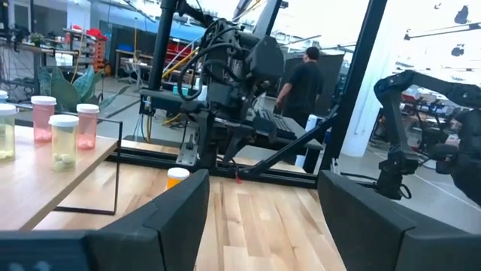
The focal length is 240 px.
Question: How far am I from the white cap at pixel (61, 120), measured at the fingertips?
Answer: Looks like 26.7 centimeters.

